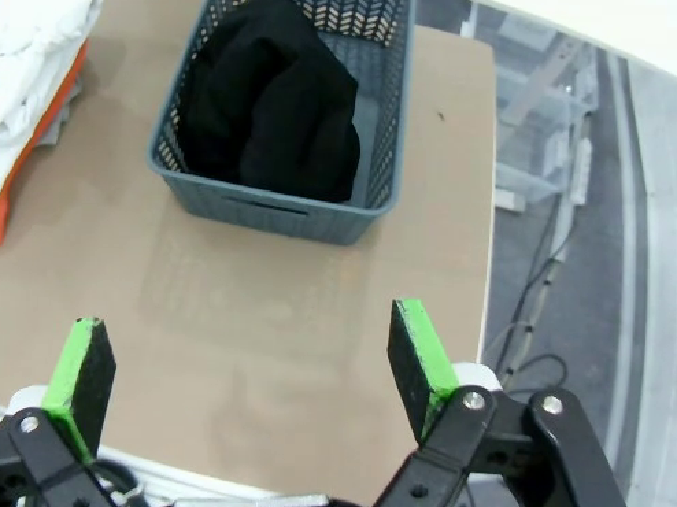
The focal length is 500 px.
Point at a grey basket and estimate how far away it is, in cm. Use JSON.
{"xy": [359, 3], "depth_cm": 57.2}
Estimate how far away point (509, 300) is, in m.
1.388
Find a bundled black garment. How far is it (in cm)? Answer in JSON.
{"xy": [267, 97], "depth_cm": 41.9}
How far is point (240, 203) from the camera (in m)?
0.462
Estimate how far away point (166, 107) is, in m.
0.448
